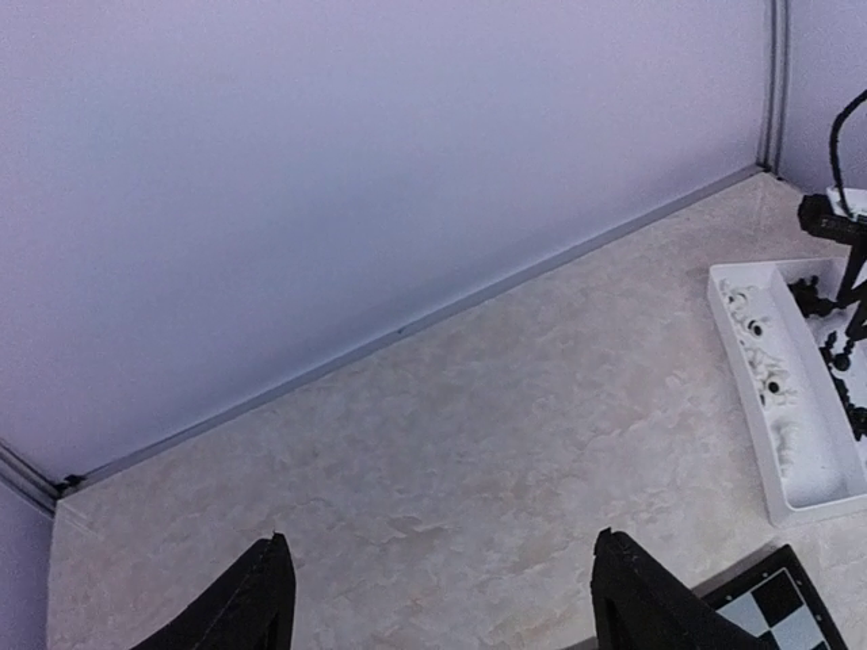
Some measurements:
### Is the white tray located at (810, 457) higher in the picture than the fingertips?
Yes.

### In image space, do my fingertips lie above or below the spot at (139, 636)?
Above.

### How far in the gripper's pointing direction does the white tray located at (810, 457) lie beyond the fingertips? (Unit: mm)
About 156 mm.

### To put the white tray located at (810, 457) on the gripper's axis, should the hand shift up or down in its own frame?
Down.

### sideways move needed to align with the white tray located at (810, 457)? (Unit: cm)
Right 30.7 cm.

